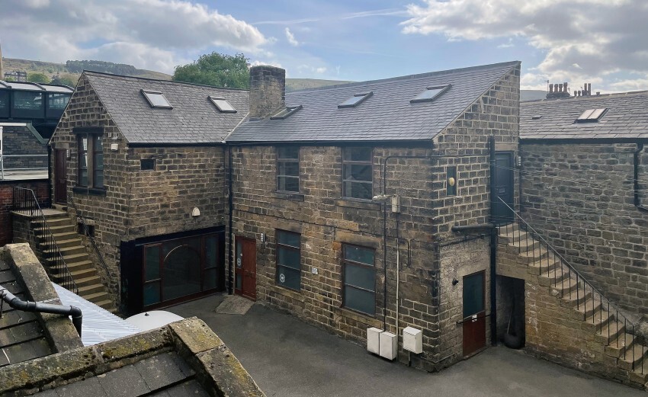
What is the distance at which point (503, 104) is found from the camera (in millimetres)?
13773

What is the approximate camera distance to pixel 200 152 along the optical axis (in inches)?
659

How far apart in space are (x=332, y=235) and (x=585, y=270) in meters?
7.23

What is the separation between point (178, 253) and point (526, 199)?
37.4 feet

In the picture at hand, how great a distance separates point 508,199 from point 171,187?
1069 centimetres

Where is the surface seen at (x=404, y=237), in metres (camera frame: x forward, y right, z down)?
(12.15, 2.01, 0.97)

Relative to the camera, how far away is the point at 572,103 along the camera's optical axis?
17031mm

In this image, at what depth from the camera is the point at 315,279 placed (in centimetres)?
1447

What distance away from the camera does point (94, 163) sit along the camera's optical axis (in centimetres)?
1634

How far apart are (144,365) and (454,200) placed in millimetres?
9901

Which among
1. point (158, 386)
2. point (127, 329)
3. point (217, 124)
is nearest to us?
point (158, 386)

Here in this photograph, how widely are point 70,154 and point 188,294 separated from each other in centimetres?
649

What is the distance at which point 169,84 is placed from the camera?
18984 mm

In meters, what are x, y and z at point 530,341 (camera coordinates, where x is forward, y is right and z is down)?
(12.66, 5.40, 3.74)

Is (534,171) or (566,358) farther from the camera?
(534,171)

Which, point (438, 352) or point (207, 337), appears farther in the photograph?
point (438, 352)

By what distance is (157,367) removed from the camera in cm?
354

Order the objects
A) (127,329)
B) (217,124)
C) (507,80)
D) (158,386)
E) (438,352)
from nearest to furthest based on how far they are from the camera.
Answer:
1. (158,386)
2. (127,329)
3. (438,352)
4. (507,80)
5. (217,124)

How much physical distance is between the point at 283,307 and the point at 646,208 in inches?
418

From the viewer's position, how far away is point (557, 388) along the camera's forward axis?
10.9m

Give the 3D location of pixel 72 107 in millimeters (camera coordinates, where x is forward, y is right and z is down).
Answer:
(16953, -8805, -3170)

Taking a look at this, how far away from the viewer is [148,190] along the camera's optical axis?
1530cm
